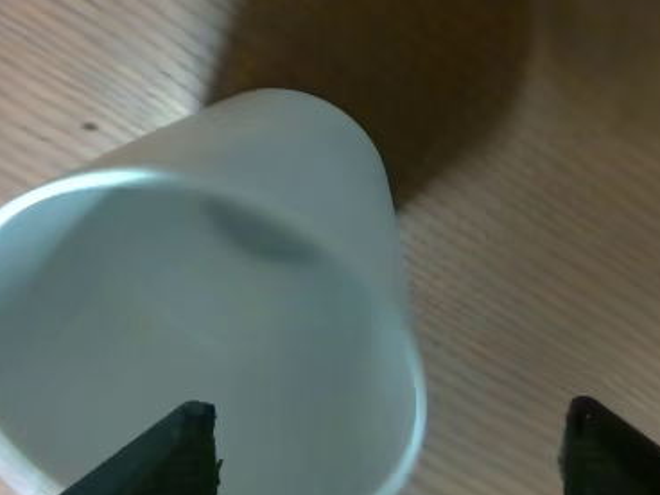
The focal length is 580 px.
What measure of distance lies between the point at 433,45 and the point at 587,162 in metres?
0.052

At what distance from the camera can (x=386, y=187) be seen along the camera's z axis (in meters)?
0.152

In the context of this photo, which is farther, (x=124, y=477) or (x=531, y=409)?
(x=531, y=409)

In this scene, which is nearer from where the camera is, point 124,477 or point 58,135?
point 124,477

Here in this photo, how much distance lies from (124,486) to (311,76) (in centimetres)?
11.0

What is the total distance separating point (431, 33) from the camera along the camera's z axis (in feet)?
0.461

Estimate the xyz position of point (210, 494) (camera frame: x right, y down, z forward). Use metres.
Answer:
(-0.019, 0.040, 0.097)

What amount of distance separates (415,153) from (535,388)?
9.3cm

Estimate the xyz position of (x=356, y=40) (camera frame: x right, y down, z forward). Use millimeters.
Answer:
(7, -52, 144)

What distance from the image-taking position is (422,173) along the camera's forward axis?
0.522ft

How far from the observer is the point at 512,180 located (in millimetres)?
157

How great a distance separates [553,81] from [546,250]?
49 millimetres

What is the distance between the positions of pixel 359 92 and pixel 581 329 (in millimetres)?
101

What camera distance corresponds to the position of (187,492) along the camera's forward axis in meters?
0.086

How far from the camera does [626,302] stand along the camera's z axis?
171 mm

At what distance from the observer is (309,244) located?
0.173 meters

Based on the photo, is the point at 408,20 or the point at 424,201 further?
the point at 424,201

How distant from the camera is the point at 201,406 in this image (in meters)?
0.093

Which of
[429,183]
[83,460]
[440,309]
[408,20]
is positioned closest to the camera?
[83,460]

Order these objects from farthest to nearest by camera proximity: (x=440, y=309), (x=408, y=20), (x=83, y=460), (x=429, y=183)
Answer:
(x=440, y=309)
(x=429, y=183)
(x=408, y=20)
(x=83, y=460)

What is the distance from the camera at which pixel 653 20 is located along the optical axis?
13.1cm

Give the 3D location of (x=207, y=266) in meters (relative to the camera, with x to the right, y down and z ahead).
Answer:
(-0.035, 0.005, 0.171)

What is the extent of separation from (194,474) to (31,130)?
4.80 inches
